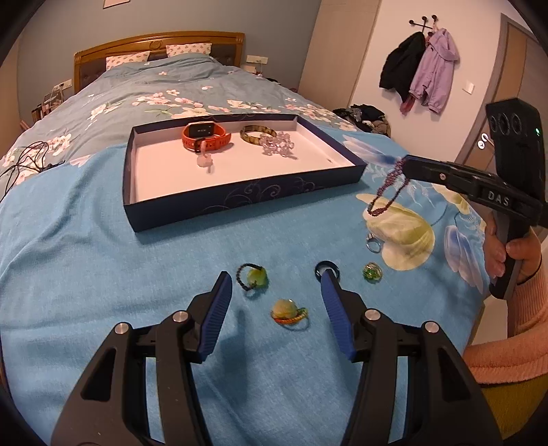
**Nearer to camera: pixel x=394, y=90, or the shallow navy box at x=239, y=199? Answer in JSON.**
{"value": "shallow navy box at x=239, y=199"}

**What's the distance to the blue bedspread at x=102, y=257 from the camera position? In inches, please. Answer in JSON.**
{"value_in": 5.1}

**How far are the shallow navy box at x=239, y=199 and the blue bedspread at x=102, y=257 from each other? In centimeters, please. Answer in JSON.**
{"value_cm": 13.9}

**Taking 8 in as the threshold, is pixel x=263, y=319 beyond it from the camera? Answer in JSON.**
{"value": false}

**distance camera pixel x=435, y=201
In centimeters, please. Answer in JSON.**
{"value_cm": 31.8}

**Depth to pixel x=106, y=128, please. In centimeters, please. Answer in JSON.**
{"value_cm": 36.6}

